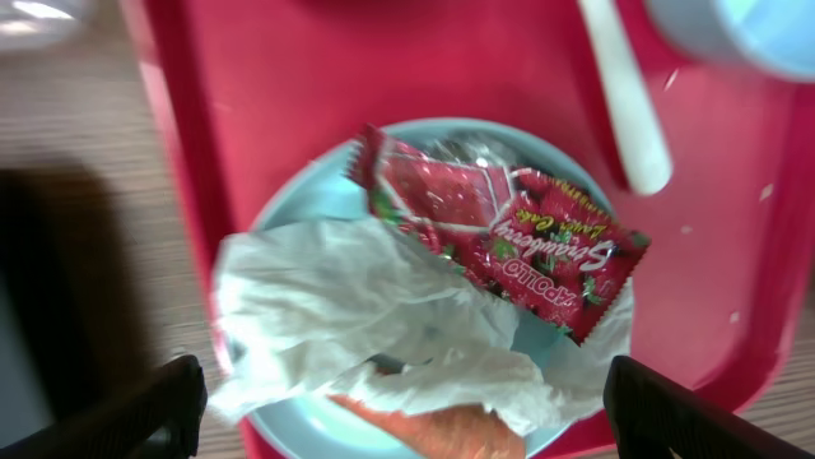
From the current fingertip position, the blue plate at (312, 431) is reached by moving 46 millimetres to the left, 106 millimetres down and 67 millimetres forward.
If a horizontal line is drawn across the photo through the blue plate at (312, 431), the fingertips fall above it.
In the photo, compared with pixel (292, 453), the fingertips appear higher.
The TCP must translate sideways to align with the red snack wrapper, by 52 millimetres to the right.
